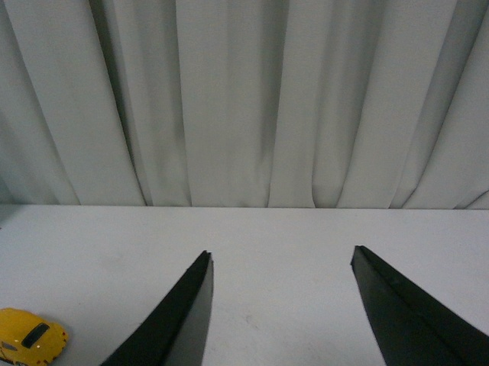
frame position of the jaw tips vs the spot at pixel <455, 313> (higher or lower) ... Higher
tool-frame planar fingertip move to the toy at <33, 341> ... Left: 22.4 centimeters, down: 22.2 centimeters
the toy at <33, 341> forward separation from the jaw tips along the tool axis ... 11.1 centimeters
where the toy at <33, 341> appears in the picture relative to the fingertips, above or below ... Below
